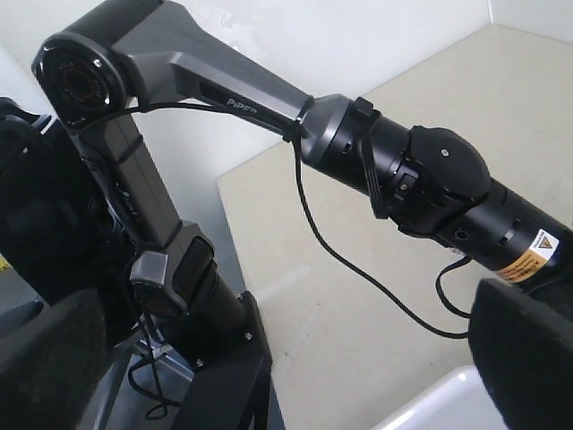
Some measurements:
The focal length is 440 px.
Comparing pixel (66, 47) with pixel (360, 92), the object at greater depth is pixel (360, 92).
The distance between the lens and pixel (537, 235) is 32 cm.
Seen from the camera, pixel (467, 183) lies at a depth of 31 cm.
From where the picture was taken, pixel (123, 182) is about 42 cm away.
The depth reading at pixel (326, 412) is 49 cm.
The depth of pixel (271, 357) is 57 cm.
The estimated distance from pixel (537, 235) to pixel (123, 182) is 35 cm.
